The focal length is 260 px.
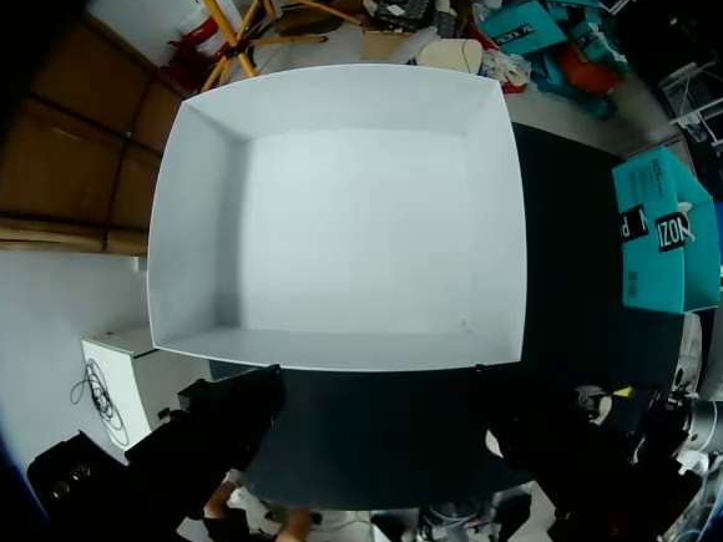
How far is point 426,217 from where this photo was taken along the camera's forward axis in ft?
1.116

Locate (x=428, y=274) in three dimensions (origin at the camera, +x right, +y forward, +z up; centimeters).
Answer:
(8.7, 33.9, -0.5)

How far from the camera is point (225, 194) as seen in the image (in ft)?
1.164

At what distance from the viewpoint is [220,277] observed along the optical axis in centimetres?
35.4

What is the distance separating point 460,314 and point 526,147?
0.976 feet

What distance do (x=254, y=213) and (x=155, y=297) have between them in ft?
0.605

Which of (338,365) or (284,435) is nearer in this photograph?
(338,365)

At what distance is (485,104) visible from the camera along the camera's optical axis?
241 mm

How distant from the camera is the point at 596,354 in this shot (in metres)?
0.321

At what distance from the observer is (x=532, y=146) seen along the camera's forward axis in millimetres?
336

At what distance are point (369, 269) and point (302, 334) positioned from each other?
0.398 feet

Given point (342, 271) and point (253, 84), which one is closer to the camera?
point (253, 84)

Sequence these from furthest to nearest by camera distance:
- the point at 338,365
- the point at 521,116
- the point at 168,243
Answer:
the point at 521,116, the point at 168,243, the point at 338,365

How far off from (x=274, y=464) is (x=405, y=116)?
0.579 m

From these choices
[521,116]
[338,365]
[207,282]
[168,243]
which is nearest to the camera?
[338,365]

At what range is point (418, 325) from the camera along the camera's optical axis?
338mm

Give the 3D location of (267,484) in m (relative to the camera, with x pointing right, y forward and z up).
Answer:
(-0.183, 0.348, -0.394)

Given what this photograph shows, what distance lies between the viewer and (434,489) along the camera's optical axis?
1.095ft

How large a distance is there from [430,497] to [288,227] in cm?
52.1

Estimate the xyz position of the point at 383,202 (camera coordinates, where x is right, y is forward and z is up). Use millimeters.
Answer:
(29, 343, 91)

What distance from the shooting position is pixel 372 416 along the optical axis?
0.341m

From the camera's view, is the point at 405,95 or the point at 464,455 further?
the point at 464,455

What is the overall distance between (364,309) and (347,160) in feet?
0.680
